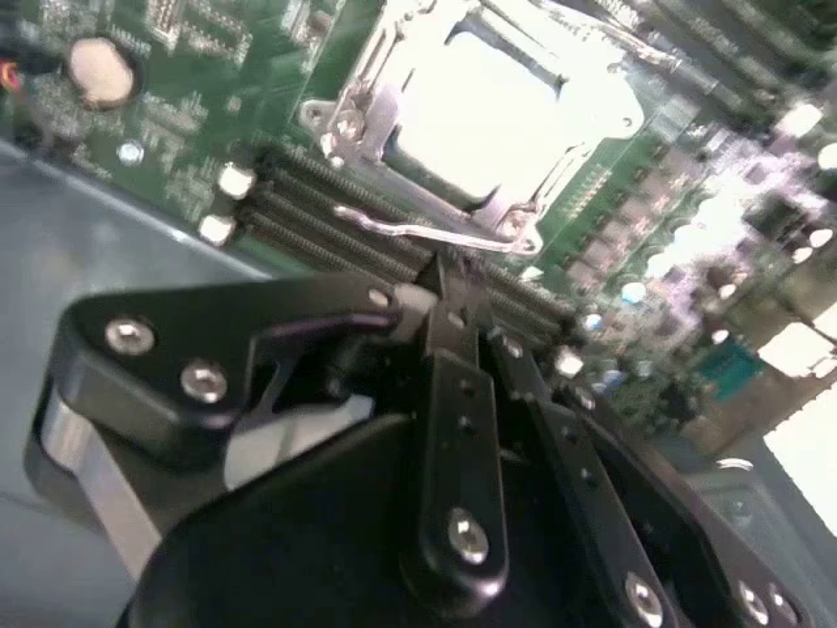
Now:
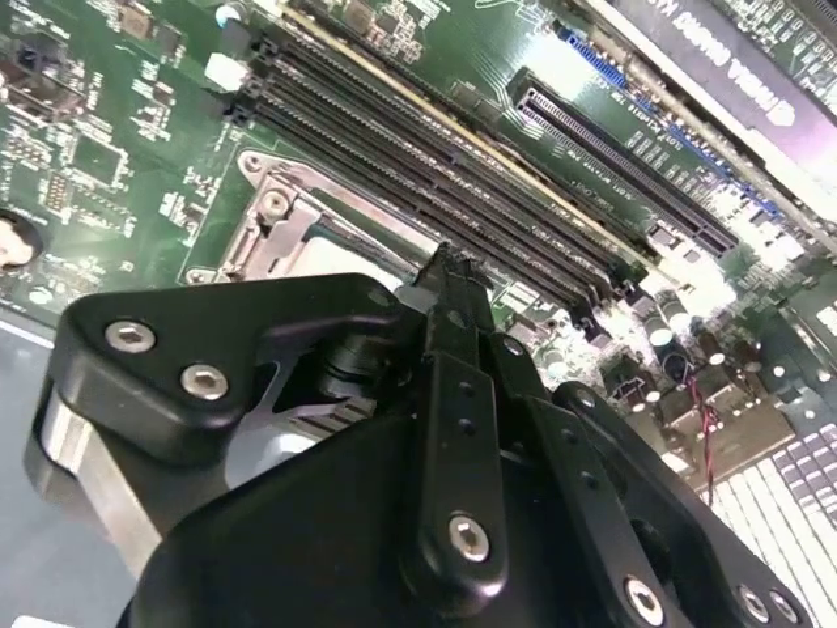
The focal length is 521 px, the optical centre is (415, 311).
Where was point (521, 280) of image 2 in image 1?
[680, 90]
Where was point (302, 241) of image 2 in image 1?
[445, 44]
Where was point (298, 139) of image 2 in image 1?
out of view
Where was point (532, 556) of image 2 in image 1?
on the gripper
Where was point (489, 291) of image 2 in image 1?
[645, 105]
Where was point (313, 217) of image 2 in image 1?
[460, 9]
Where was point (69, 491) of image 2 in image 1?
on the gripper
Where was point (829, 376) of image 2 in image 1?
out of view
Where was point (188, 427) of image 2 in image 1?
on the gripper
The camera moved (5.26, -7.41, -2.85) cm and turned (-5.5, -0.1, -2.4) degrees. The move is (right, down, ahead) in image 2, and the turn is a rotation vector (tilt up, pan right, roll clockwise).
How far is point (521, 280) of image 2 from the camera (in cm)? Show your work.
In image 1: (680, 90)
Lens distortion: small
Without the rotation = (680, 90) rotated by (5.5, 0.1, 2.4) degrees = (704, 40)
Parallax in y = 40 − 280 = -240 px
Pixels from centre = 40 − 311 = -271 px
Depth = (focal length × move down − pixels from centre × move ahead) / parallax = (521 × (-7.41) − (-271) × (-2.85)) / (-240) = (-3860.61 − 772.35) / (-240) = -4632.96 / (-240) = 19.3 cm
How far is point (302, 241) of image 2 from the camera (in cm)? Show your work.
In image 1: (445, 44)
Lens distortion: small
Without the rotation = (445, 44) rotated by (5.5, 0.1, 2.4) degrees = (461, -21)
Parallax in y = -21 − 241 = -262 px
Pixels from centre = -21 − 311 = -332 px
Depth = (focal length × move down − pixels from centre × move ahead) / parallax = (521 × (-7.41) − (-332) × (-2.85)) / (-262) = (-3860.61 − 946.2) / (-262) = -4806.81 / (-262) = 18.3 cm
